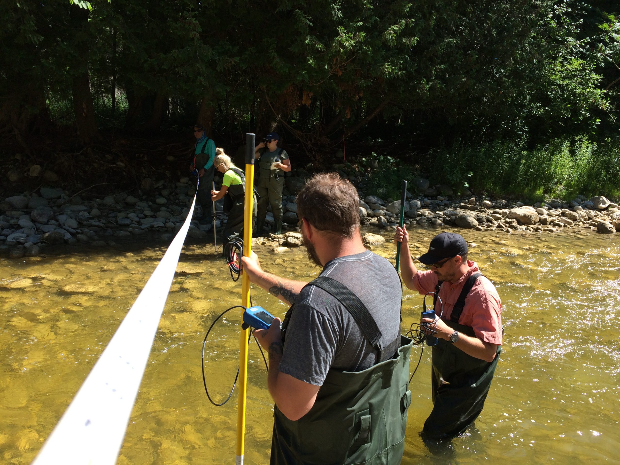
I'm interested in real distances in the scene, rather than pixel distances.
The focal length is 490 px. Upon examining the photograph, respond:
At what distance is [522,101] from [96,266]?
42.2ft

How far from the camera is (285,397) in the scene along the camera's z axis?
1688 mm

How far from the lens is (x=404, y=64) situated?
37.4 ft

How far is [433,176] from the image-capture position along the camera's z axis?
1396 cm

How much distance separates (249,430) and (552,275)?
6.01 m

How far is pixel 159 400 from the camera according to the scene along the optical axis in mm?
4020

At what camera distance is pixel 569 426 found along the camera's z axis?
151 inches

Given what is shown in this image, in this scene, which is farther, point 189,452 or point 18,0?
point 18,0

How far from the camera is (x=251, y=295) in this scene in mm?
6262

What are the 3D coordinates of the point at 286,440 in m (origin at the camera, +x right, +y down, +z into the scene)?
(-0.10, 0.84, 1.98)

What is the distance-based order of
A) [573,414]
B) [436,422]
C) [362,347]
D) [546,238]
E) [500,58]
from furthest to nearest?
[500,58]
[546,238]
[573,414]
[436,422]
[362,347]

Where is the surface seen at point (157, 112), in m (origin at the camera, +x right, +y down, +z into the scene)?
(-4.25, -3.35, 13.60)

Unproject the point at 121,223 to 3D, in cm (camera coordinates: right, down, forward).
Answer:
(-381, -19, 986)

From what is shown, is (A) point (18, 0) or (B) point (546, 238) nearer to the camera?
(A) point (18, 0)

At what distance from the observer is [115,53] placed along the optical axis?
389 inches

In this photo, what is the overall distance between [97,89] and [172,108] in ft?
12.9

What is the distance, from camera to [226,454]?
3.45 metres

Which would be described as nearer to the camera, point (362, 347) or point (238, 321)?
point (362, 347)

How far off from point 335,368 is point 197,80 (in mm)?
7747

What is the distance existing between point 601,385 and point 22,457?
4758 millimetres

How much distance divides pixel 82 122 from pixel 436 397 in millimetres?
11266

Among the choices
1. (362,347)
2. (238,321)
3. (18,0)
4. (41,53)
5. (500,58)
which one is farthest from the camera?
(500,58)

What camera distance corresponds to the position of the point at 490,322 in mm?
2783
